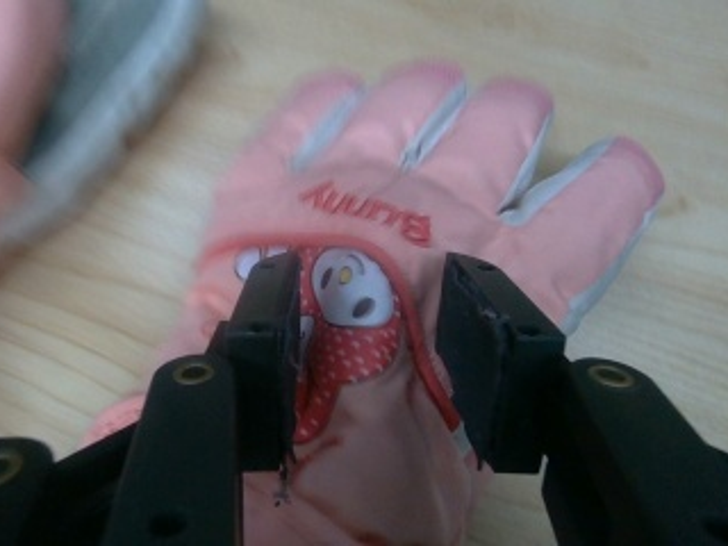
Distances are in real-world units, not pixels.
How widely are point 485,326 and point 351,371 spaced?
0.03 meters

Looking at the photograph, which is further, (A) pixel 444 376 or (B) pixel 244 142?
(B) pixel 244 142

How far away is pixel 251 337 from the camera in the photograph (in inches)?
2.84

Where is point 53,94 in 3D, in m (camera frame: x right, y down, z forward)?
(-0.097, -0.056, 0.145)

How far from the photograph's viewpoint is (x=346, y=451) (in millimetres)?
92

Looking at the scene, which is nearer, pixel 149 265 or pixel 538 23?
pixel 149 265

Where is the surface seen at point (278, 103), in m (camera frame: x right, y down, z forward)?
(-0.033, -0.064, 0.185)

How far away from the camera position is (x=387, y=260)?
10.9cm

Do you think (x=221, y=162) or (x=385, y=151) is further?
(x=221, y=162)

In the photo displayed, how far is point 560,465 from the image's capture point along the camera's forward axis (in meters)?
0.07

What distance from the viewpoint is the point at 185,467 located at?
5.1 cm

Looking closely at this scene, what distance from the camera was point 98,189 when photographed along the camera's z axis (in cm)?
16.7

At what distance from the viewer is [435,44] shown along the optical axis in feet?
0.67

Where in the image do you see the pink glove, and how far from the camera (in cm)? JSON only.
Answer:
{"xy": [433, 217], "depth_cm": 12.3}

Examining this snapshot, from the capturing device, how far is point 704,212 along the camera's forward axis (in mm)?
180

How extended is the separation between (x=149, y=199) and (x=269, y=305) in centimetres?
10.9

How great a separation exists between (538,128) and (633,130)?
0.208ft

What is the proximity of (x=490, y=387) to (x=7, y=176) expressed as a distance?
13.3cm
